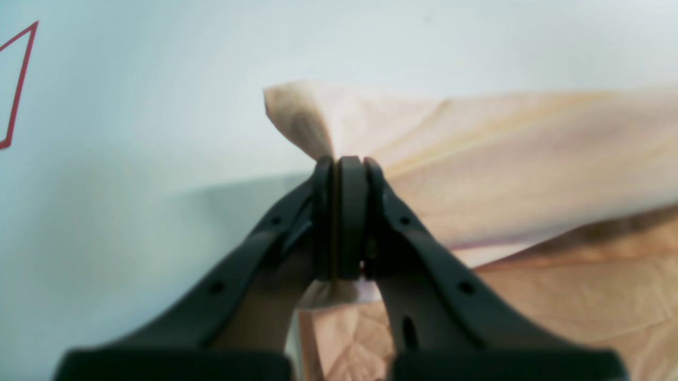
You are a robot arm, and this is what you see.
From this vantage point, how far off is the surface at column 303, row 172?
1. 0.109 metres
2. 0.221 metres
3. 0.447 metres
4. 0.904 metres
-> 2.
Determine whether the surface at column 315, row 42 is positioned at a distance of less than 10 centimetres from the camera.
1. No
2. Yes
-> 1.
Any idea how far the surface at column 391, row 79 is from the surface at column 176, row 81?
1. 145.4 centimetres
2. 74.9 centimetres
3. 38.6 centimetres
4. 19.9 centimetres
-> 4.
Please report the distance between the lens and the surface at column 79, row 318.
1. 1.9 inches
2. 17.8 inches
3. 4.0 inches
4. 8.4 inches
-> 4.
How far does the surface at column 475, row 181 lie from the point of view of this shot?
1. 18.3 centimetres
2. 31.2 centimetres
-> 1.
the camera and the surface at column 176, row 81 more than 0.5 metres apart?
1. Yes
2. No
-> 2.
